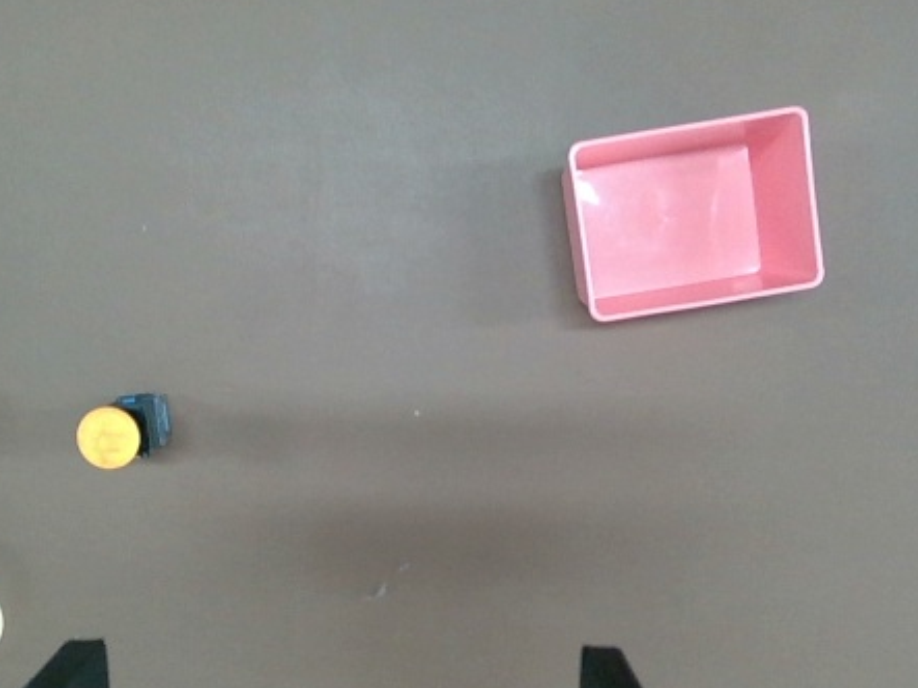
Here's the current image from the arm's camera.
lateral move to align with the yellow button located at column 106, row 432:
17.0 centimetres left
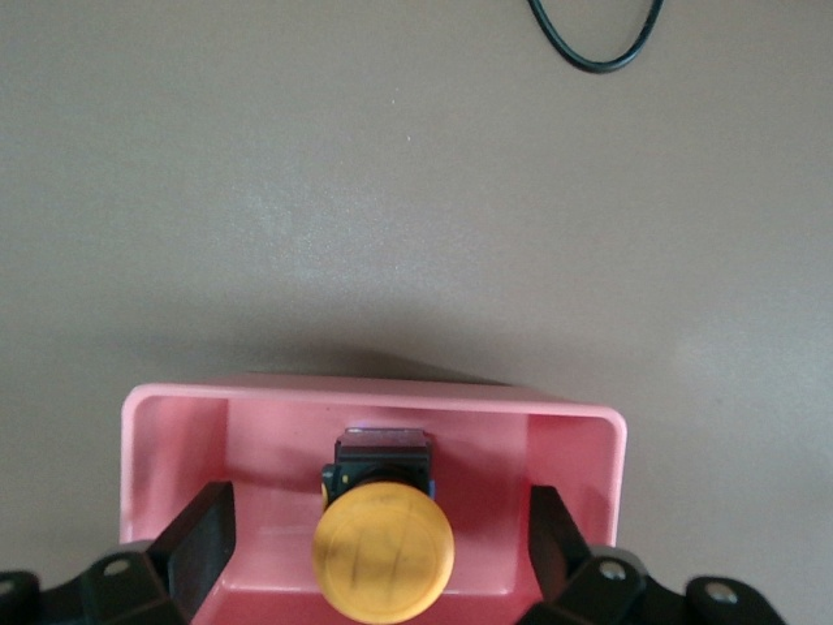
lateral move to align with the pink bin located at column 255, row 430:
5.7 centimetres left
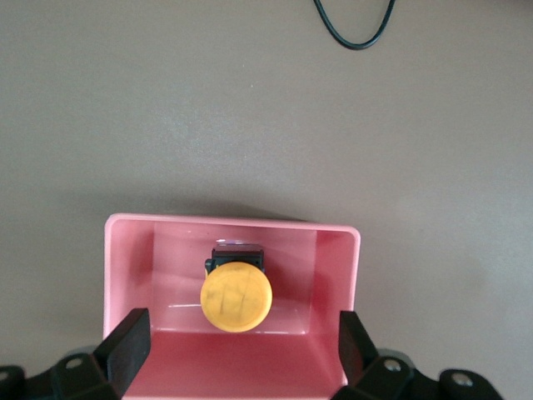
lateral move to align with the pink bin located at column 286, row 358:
2.4 centimetres right
